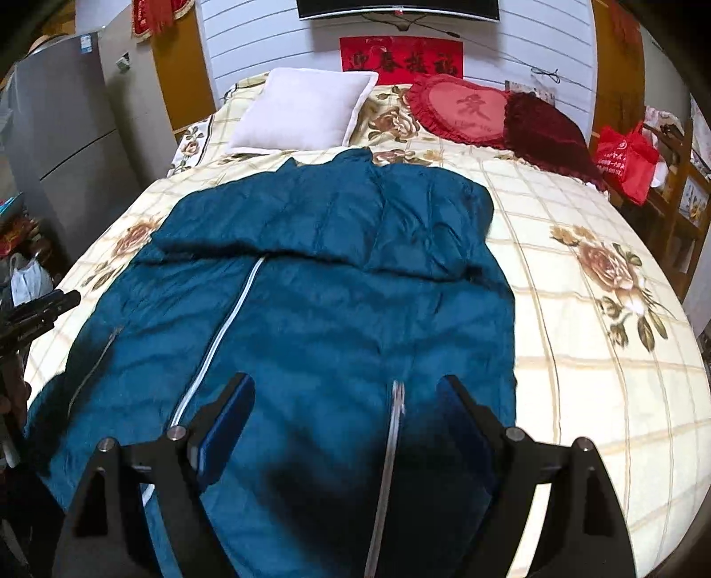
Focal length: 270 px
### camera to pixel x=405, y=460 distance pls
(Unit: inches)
6.1 inches

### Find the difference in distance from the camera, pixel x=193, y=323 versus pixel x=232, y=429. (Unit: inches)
6.7 inches

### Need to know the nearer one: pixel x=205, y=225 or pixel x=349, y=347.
pixel x=349, y=347

